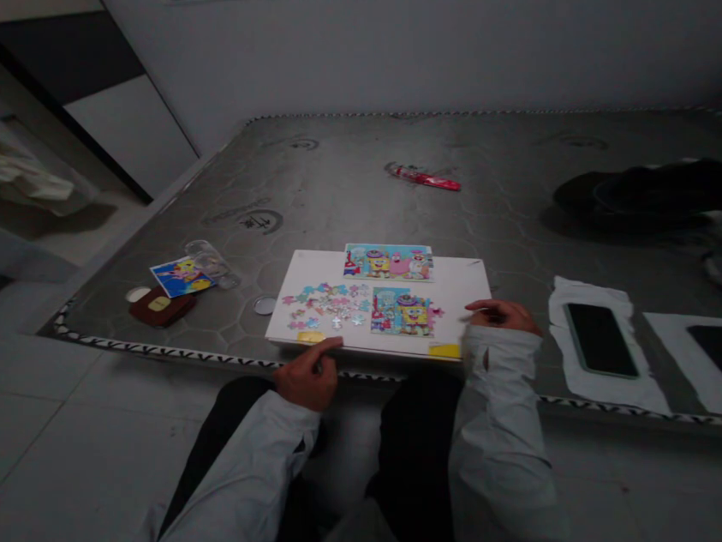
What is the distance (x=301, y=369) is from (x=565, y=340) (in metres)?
0.49

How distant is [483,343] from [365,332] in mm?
157

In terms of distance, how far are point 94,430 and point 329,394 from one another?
101.9cm

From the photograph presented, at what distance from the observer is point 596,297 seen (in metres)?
0.60

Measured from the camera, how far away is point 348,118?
1.20 metres

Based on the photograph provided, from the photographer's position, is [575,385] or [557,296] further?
[557,296]

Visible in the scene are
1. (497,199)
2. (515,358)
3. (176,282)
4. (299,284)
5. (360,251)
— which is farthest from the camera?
(497,199)

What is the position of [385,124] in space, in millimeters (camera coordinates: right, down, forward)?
(105, -854, 1155)

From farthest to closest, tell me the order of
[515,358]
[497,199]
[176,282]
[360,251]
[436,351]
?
1. [497,199]
2. [176,282]
3. [360,251]
4. [436,351]
5. [515,358]

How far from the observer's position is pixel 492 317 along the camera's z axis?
38.7 cm

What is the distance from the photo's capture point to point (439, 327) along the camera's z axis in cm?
42.0

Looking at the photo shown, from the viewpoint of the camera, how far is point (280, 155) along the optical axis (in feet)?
3.20

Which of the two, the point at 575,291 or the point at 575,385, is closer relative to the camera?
the point at 575,385

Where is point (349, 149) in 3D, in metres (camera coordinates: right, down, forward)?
(-0.050, -0.624, 1.011)

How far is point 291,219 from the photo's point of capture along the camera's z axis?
0.74m

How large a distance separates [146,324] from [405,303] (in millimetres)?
541

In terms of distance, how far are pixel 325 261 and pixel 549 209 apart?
676mm

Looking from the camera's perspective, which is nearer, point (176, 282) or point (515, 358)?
point (515, 358)

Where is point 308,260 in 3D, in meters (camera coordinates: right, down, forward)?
(-0.100, -0.026, 0.485)

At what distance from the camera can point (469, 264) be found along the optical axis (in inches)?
19.11

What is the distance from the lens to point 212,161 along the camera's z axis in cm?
97.0

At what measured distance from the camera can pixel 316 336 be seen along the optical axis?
1.331 ft

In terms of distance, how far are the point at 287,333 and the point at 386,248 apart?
26.7 centimetres
